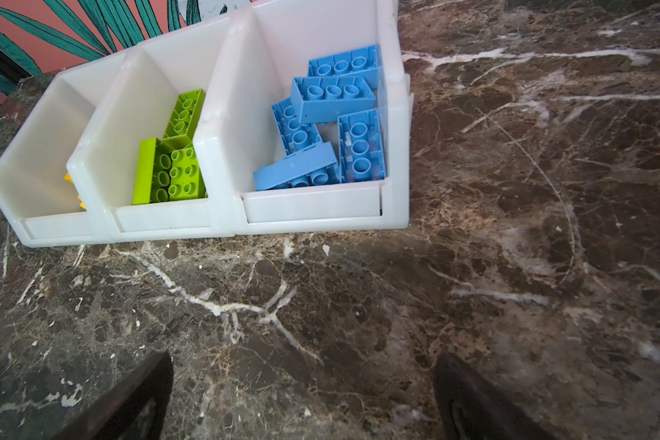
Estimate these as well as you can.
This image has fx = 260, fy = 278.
Operator: If this photo were mirrored side-to-side, on which side of centre would the lime green brick at (187, 184) be: left or right?
Robot: right
Operator: If the lime green brick at (187, 184) and the on-edge blue lego at (362, 153) were packed in a box in reverse order from how the photo shows them, which side would the lime green brick at (187, 184) be on, left or right?
Robot: right
